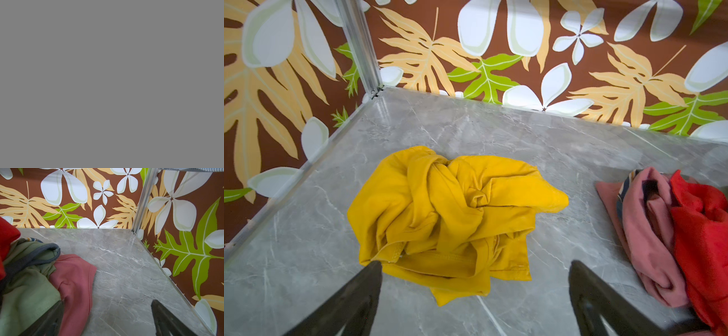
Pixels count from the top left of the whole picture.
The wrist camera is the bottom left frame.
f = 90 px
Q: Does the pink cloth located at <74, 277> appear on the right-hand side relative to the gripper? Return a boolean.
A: False
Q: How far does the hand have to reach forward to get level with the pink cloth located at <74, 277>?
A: Along the tool axis, the pink cloth located at <74, 277> sits beyond the tool tip by 10.3 centimetres.
